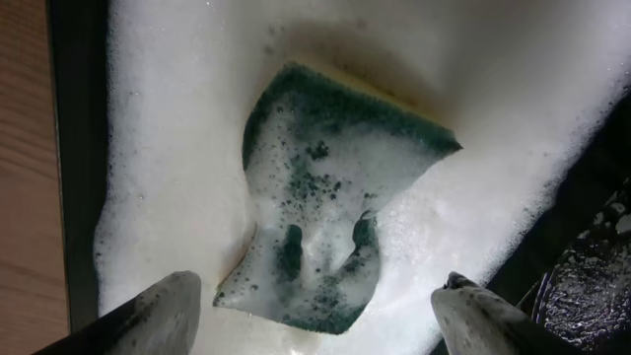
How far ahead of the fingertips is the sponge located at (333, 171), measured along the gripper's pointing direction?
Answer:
Around 0.041 meters forward.
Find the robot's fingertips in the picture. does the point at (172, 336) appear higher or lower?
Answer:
In the picture, the point at (172, 336) appears lower than the robot's fingertips.
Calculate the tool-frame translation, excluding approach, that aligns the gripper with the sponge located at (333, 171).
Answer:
Move 0.007 meters right and 0.021 meters up.
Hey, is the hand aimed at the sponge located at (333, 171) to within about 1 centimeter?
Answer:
no
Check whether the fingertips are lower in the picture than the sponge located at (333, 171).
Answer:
Yes.
